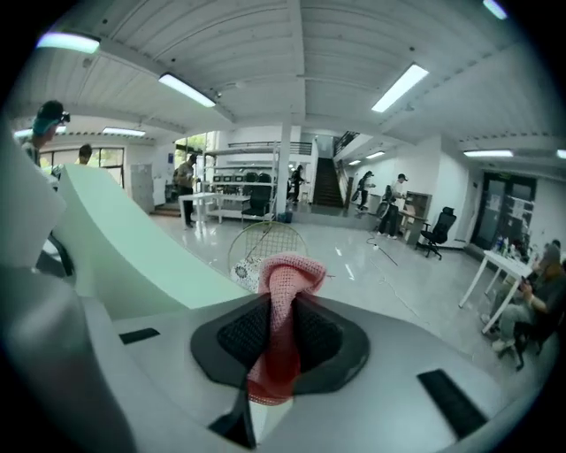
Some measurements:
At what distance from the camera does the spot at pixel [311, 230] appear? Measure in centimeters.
The camera is 322.5 cm from the spot at pixel [311, 230].
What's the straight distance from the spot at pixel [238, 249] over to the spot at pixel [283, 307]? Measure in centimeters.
Looks like 224.0 cm.
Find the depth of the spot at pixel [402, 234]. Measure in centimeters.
Its depth is about 290.1 cm.
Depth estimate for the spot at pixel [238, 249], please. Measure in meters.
I'd say 2.173 m.
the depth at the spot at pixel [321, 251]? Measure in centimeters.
About 225.5 cm from the camera.
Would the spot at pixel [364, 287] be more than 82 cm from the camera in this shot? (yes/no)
Yes.
